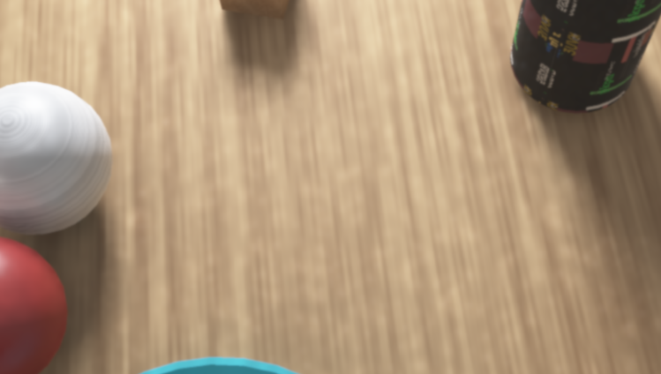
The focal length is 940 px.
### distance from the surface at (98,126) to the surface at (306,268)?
11.1 cm

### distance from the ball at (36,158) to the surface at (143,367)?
10.0 cm

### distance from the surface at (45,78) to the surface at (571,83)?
25.7 cm

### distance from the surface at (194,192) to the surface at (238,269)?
4.5 cm

